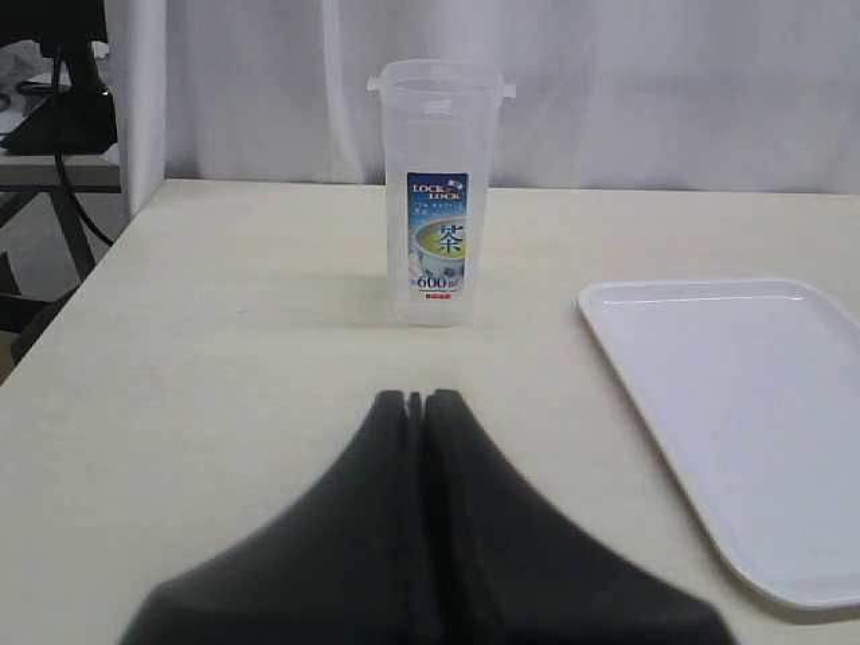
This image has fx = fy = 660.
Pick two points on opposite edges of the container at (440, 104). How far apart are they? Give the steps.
Actual span ≈ 18.0 cm
Opposite edges: (441, 61), (441, 325)
Apparent span = 325 - 61 = 264 px
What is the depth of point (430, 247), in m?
0.433
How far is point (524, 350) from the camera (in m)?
0.451
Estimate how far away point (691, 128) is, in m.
0.659
